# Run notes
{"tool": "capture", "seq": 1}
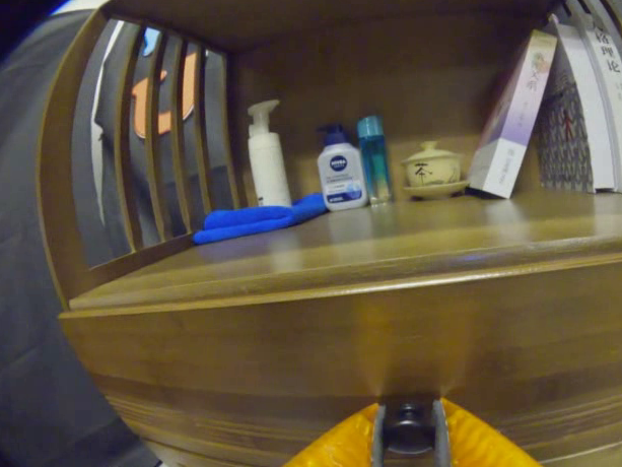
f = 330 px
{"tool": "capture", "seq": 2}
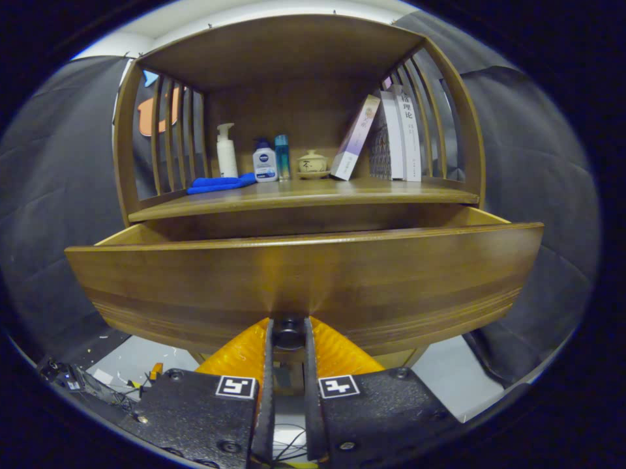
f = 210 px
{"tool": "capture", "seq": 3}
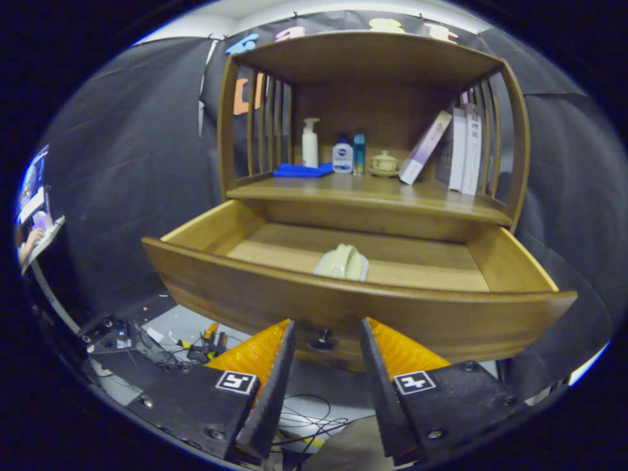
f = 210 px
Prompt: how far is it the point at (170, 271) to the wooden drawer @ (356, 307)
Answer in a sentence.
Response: Taking depth into account, the point at (170, 271) and the wooden drawer @ (356, 307) are 235 mm apart.

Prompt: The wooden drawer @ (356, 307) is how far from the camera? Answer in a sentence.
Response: The camera's distance to the wooden drawer @ (356, 307) comes out to 145 mm.

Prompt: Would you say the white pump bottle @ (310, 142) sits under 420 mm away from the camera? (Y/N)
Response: N

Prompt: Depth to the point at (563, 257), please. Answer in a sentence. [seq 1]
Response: The camera sees the point at (563, 257) at a depth of 93 mm.

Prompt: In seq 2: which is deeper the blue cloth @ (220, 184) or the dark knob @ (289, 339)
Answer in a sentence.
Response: Between the blue cloth @ (220, 184) and the dark knob @ (289, 339), the one lying at greater depth is the blue cloth.

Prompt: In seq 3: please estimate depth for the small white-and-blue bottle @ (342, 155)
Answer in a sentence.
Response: From where the picture was taken, the small white-and-blue bottle @ (342, 155) is about 584 mm away.

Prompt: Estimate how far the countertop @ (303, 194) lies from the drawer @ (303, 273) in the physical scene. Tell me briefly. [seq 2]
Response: Straight-line distance, the drawer @ (303, 273) to the countertop @ (303, 194): 145 mm.

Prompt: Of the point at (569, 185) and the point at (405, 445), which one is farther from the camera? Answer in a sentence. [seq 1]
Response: Of the point at (405, 445) and the point at (569, 185), the more remote from the camera is the point at (569, 185).

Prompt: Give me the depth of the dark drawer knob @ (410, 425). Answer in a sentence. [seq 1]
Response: The z-distance from the camera to the dark drawer knob @ (410, 425) is 100 mm.

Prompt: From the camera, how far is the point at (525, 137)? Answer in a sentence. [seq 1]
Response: From the lens, the point at (525, 137) is about 255 mm away.

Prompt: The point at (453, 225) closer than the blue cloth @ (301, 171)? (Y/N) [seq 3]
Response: Y

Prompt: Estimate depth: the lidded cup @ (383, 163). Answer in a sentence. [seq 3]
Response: The range from the camera to the lidded cup @ (383, 163) is 522 mm.

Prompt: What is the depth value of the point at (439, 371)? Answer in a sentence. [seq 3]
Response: The camera is separated from the point at (439, 371) by 60 mm.

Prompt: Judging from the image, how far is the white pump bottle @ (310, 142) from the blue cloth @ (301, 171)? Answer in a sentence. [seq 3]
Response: Measured point to point, the white pump bottle @ (310, 142) and the blue cloth @ (301, 171) are 107 mm apart.

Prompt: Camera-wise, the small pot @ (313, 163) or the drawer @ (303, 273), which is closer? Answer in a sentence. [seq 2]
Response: Weighing the small pot @ (313, 163) against the drawer @ (303, 273) for camera distance, the nearer is the drawer.

